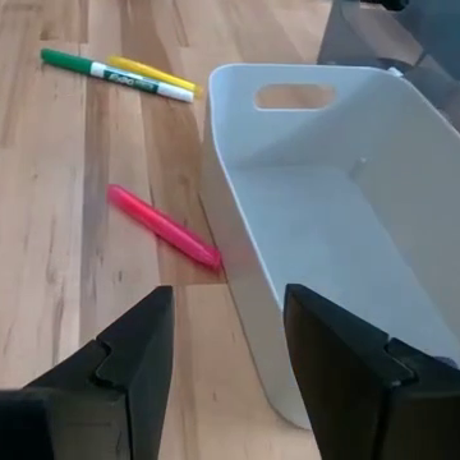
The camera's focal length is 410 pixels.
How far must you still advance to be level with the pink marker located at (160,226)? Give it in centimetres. 14.2 centimetres or so.
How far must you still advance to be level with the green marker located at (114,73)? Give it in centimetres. 27.8 centimetres or so.
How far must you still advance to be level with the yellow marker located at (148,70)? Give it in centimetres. 28.6 centimetres or so.
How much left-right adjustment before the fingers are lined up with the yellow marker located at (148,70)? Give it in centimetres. For the yellow marker located at (148,70): 5.1 centimetres to the left.
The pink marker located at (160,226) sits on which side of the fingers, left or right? Going by the photo, left.
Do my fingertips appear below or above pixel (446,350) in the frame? The fingertips appear above pixel (446,350) in the frame.
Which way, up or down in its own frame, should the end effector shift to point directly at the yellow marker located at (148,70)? To aim directly at the yellow marker located at (148,70), the end effector must shift, in its own frame, up.
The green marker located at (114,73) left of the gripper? yes
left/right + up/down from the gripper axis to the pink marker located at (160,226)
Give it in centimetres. The in-plane displacement from the gripper axis to the pink marker located at (160,226) amounts to 3.2 centimetres to the left and 3.1 centimetres down.
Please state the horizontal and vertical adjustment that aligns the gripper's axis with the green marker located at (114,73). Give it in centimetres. The in-plane displacement from the gripper axis to the green marker located at (114,73) amounts to 8.0 centimetres to the left and 5.8 centimetres up.
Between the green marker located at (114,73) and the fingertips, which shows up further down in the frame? In the frame, the fingertips appear further down.
